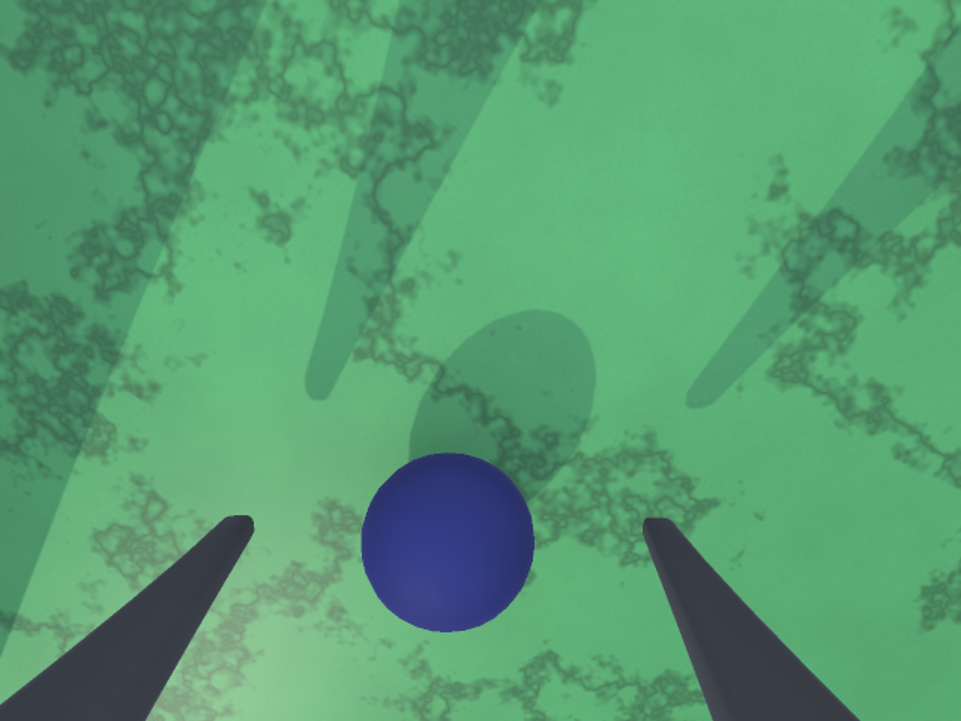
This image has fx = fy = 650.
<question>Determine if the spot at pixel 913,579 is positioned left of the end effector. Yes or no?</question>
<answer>no</answer>
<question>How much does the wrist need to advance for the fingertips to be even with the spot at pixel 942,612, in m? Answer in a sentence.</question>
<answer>The fingertips would draw even with the spot at pixel 942,612 after a forward move of 0.022 m.</answer>
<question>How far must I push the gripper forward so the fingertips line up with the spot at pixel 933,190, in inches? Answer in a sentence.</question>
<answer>Along where the gripper points, the separation between its tips and the spot at pixel 933,190 is 0.9 in.</answer>
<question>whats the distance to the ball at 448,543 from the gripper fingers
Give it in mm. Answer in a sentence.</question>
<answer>The ball at 448,543 lies roughly 17 mm from the fingertips.</answer>
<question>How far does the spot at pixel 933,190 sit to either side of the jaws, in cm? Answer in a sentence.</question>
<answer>To line the gripper up with the spot at pixel 933,190, it needs to move 11.5 cm right.</answer>
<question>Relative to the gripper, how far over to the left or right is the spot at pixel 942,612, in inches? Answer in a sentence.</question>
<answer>Relative to the jaws, the side-to-side position of the spot at pixel 942,612 is 5.6 in right.</answer>
